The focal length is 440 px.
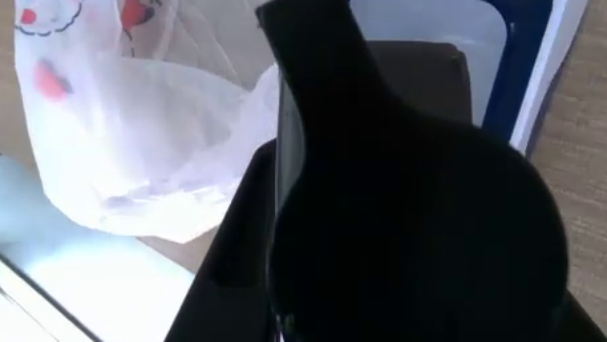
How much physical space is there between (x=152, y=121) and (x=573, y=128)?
0.252 m

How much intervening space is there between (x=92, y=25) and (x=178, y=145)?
0.103 m

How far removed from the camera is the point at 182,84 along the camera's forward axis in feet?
1.011

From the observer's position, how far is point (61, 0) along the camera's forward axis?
29.7 centimetres

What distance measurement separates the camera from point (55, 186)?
279 millimetres

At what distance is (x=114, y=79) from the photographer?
1.006ft

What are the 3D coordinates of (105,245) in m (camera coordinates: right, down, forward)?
(-0.844, 0.319, 1.869)

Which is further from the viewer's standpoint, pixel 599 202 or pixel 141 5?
pixel 141 5

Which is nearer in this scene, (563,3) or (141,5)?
(563,3)

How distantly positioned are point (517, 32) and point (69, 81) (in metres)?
0.278

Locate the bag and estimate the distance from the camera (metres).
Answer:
(118, 124), 0.299 metres

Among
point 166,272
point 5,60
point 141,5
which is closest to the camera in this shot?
point 141,5

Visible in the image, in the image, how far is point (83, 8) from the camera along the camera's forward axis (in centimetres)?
29.9

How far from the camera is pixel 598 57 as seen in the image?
0.182 meters

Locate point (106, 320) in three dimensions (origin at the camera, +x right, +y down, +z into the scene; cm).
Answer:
(-86.7, 65.9, 192.7)

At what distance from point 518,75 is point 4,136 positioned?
0.572 m

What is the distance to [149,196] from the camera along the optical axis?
253 mm

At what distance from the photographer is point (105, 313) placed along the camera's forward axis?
1.938 meters
